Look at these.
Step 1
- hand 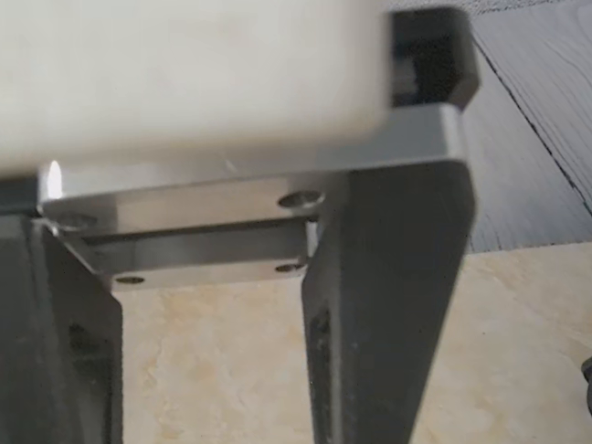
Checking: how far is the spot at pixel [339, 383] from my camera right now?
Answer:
10.6 centimetres, roughly.
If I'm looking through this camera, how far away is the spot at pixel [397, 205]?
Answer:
Roughly 9.6 centimetres.
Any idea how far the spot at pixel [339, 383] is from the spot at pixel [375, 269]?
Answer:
It comes to 2.1 centimetres.
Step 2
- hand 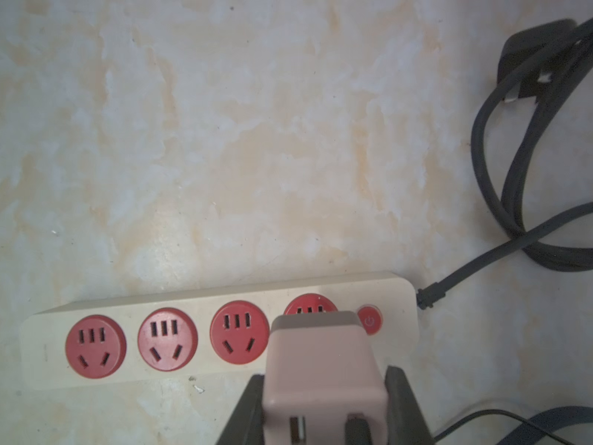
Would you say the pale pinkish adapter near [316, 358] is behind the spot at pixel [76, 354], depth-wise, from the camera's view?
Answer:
nope
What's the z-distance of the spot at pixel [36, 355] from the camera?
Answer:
Somewhere near 15.9 centimetres.
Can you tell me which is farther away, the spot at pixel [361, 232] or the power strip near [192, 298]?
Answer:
It would be the spot at pixel [361, 232].
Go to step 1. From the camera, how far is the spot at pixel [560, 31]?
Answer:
66.2 centimetres.
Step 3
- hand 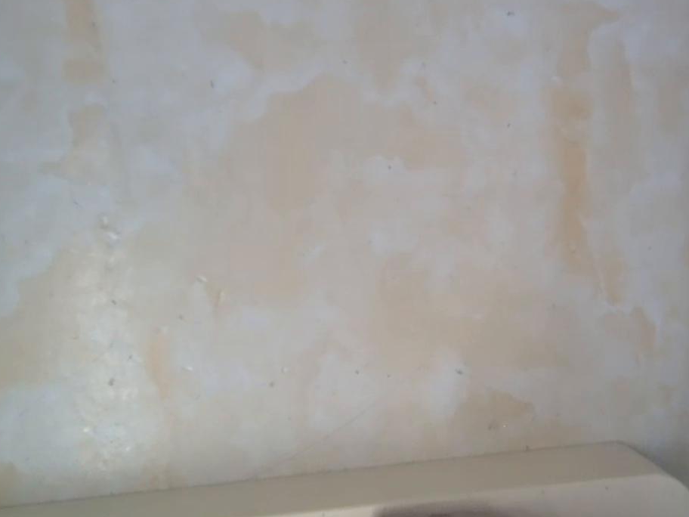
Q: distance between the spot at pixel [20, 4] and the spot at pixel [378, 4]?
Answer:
Roughly 9.7 centimetres.
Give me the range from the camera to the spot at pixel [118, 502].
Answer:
Somewhere near 14.2 centimetres.
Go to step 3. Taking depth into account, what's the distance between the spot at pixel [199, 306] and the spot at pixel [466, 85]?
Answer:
Looks like 9.5 centimetres.
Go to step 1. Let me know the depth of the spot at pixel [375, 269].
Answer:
9.9 centimetres, roughly.
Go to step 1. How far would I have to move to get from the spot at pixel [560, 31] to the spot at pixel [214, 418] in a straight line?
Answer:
Estimated: 48.3 centimetres.
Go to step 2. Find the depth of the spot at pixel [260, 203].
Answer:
Approximately 18.9 centimetres.
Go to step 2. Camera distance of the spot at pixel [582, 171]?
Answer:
That's 18.1 centimetres.
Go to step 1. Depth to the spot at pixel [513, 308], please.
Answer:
The camera is 63.5 centimetres from the spot at pixel [513, 308].
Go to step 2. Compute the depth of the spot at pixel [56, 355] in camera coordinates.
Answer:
15.9 centimetres, roughly.
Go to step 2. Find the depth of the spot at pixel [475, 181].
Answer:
Maybe 18.4 centimetres.
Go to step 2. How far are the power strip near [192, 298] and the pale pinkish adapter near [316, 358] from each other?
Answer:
The distance is about 10.8 centimetres.
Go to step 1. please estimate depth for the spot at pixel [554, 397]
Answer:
54.4 centimetres.
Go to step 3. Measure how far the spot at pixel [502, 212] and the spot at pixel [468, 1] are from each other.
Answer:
Just about 5.5 centimetres.
